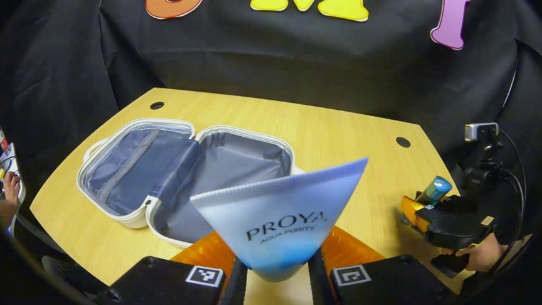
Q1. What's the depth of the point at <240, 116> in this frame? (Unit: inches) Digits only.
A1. 22.7

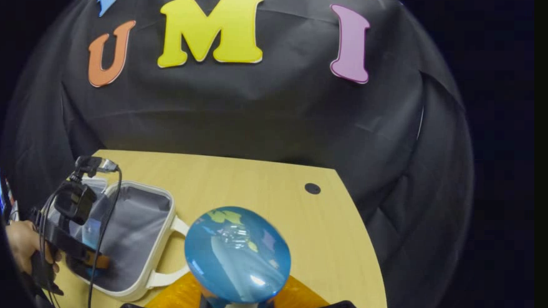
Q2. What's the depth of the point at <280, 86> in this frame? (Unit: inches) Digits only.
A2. 24.6

